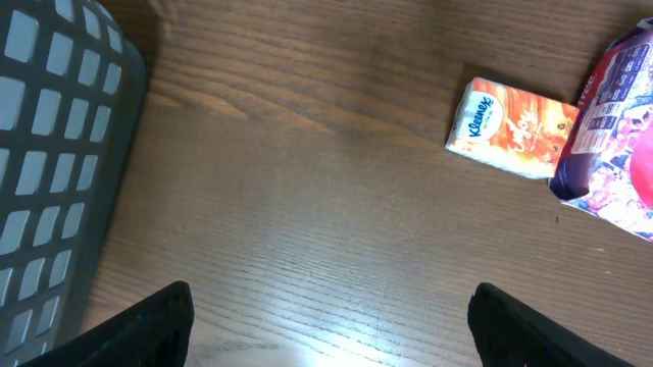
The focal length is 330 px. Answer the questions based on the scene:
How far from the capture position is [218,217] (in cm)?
28.3

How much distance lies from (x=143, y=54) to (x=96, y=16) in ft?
0.25

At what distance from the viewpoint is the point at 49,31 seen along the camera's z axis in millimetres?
177

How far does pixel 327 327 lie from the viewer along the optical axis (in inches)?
10.78

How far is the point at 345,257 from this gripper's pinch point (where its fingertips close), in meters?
0.18

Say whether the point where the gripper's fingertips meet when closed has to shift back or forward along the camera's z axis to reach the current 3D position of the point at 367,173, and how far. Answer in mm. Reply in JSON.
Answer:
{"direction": "forward", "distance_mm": 175}

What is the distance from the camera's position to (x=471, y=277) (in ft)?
0.86

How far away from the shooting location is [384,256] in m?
0.27

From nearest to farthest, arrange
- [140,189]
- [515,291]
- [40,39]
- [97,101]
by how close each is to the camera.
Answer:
[40,39]
[97,101]
[515,291]
[140,189]

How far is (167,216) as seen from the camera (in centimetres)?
28.8

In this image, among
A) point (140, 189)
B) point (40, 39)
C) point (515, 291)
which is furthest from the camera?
point (140, 189)

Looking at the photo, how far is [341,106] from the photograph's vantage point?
0.27m

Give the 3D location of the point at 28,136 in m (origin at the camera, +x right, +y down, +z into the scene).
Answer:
(-0.166, -0.027, 0.181)

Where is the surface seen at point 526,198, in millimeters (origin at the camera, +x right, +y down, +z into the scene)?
(154, 11, 256)

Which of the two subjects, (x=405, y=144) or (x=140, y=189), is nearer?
(x=405, y=144)

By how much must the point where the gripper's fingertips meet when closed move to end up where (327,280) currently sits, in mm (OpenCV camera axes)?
(-1, 46, 178)

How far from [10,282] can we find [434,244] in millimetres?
285

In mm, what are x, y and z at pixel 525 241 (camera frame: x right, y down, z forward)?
(154, 44, 257)

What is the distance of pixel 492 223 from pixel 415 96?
0.12m

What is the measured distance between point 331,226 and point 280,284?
2.58 inches

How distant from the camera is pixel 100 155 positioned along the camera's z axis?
0.815ft

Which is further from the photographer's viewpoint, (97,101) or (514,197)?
(514,197)

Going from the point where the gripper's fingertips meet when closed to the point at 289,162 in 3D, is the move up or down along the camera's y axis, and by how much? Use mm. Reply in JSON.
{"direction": "up", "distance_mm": 52}

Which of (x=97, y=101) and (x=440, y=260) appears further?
(x=440, y=260)

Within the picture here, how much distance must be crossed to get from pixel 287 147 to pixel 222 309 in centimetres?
14.9

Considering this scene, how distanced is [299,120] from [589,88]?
0.22 m

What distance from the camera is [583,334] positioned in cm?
25.2
